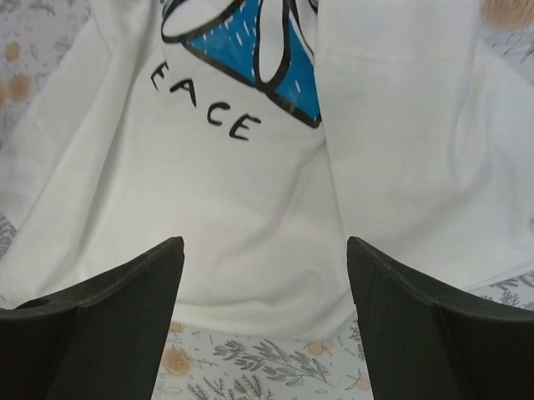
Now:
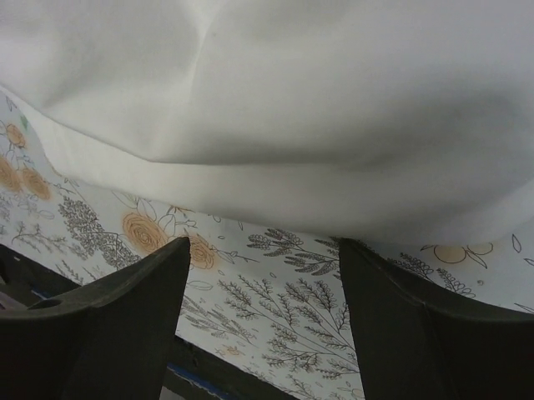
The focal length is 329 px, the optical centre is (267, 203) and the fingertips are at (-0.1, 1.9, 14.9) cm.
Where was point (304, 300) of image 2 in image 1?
[244, 391]
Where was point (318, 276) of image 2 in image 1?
[253, 371]
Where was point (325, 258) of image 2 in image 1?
[258, 358]
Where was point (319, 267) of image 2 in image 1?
[254, 365]
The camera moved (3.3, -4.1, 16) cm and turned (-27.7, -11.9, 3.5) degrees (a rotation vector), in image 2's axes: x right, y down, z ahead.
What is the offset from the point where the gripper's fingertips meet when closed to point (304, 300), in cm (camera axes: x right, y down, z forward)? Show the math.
Match in image 1: (244, 391)
Lens distortion: small
Corrected for the turn = (244, 391) rotated by (27.7, 11.9, -3.5) degrees = (318, 214)
Parallax in y = 214 − 300 = -86 px
Pixels from centre = 214 − 203 = 11 px
Depth = (focal length × move down − pixels from centre × move ahead) / parallax = (329 × (-4.1) − 11 × 16) / (-86) = (-1348.9 − 176) / (-86) = -1524.9 / (-86) = 17.7 cm
Right of the camera = (x − centre x) × depth / focal length = (304 − 267) × 17.7 / 329 = 2.0 cm
Down from the camera = (y − centre y) × depth / focal length = (300 − 203) × 17.7 / 329 = 5.2 cm
Offset = (right, down, depth) − fingertips = (2.0, 5.2, 17.7) − (-0.1, 1.9, 14.9) = (2.1, 3.3, 2.8) cm
If I closed now, would that point be between the fingertips? no
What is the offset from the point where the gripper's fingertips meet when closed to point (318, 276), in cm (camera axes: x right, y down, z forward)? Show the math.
Match in image 1: (253, 371)
Lens distortion: small
Corrected for the turn = (253, 371) rotated by (27.7, 11.9, -3.5) degrees = (326, 198)
Parallax in y = 198 − 276 = -78 px
Pixels from centre = 198 − 203 = -5 px
Depth = (focal length × move down − pixels from centre × move ahead) / parallax = (329 × (-4.1) − (-5) × 16) / (-78) = (-1348.9 − (-80)) / (-78) = -1268.9 / (-78) = 16.3 cm
Right of the camera = (x − centre x) × depth / focal length = (318 − 267) × 16.3 / 329 = 2.5 cm
Down from the camera = (y − centre y) × depth / focal length = (276 − 203) × 16.3 / 329 = 3.6 cm
Offset = (right, down, depth) − fingertips = (2.5, 3.6, 16.3) − (-0.1, 1.9, 14.9) = (2.6, 1.7, 1.4) cm
If I closed now, would that point be between the fingertips? no
